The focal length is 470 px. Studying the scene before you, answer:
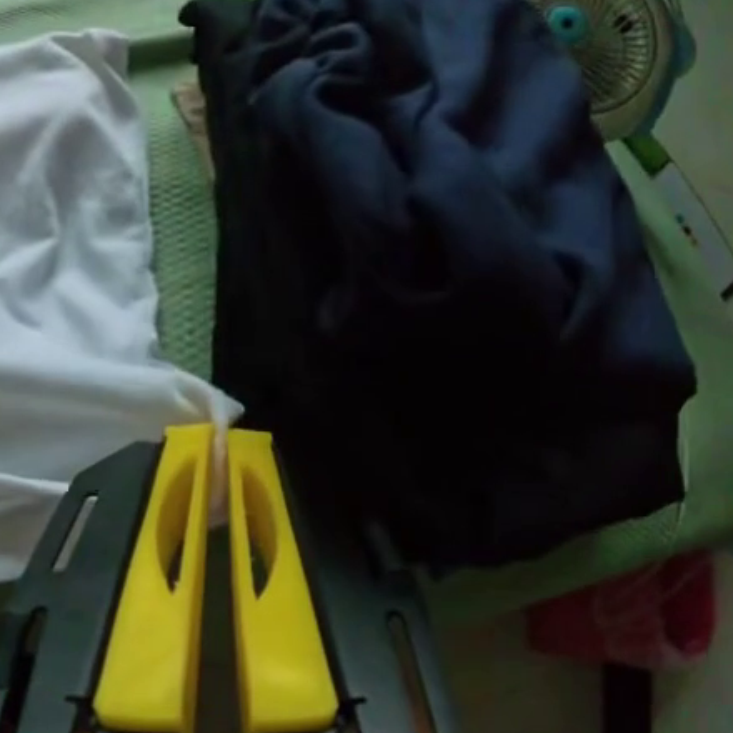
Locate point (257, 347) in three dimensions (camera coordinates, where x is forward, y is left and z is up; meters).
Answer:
(0.182, 0.042, 0.008)

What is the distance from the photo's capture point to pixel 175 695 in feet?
0.164

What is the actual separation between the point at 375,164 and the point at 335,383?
0.062 meters

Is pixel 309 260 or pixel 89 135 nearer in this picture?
pixel 309 260

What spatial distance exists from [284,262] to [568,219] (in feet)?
0.387

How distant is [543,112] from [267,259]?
176mm

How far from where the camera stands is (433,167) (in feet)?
0.382

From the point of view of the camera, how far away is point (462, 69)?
0.193 metres

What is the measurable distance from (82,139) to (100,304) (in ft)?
0.389

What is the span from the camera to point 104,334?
0.191 m

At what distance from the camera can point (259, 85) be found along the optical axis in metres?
0.170

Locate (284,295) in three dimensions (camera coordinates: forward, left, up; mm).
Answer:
(157, 27, 24)

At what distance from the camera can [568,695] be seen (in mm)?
835

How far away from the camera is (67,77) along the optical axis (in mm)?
239

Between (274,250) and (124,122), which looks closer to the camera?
(274,250)

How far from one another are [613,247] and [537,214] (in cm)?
7.7

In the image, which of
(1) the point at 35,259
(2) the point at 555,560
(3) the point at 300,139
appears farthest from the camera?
(2) the point at 555,560

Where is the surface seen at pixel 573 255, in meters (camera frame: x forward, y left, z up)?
(0.149, -0.069, 0.037)

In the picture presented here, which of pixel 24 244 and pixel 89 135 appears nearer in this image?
pixel 24 244

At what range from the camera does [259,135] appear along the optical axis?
168mm

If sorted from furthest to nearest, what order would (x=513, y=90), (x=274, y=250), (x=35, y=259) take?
(x=513, y=90)
(x=35, y=259)
(x=274, y=250)

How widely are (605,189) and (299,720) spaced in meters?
0.292

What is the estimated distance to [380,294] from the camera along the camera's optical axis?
11.3 cm
